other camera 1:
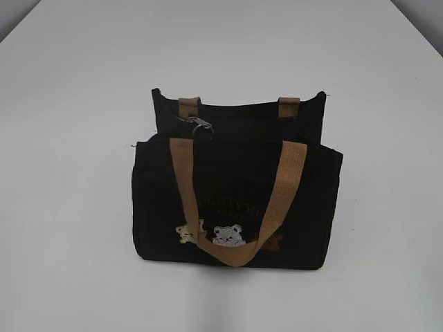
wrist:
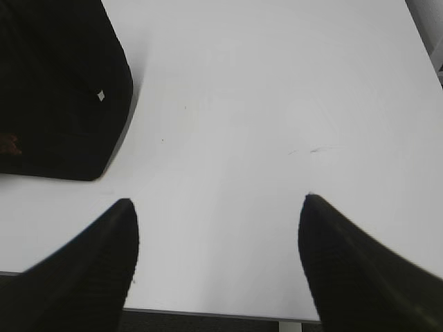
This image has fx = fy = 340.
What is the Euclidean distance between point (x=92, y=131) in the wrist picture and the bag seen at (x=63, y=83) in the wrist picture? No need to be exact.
6cm.
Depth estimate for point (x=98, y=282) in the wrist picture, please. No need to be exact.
9cm.
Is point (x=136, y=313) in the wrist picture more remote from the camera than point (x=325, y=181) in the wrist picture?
No.
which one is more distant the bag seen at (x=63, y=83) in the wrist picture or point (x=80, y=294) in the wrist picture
The bag seen at (x=63, y=83) in the wrist picture.
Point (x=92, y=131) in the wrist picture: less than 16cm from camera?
No.
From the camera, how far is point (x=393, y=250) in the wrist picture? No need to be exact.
33cm.
